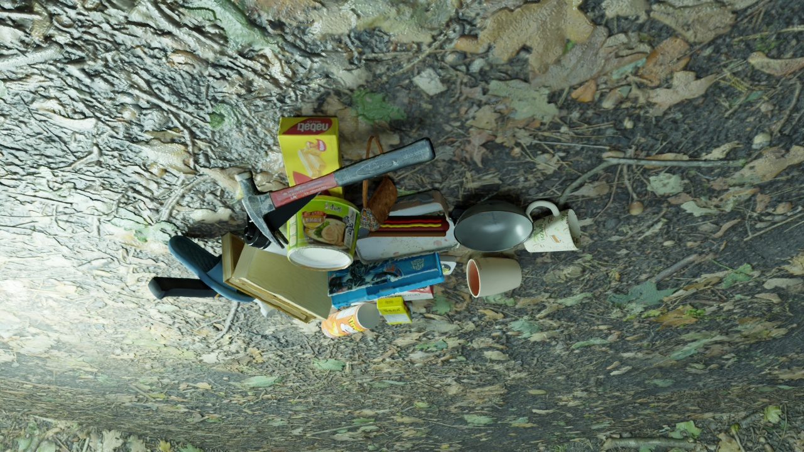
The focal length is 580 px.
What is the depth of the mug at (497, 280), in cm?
129.2
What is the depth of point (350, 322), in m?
1.419
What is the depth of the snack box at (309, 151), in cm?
98.4
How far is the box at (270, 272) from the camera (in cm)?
123.1
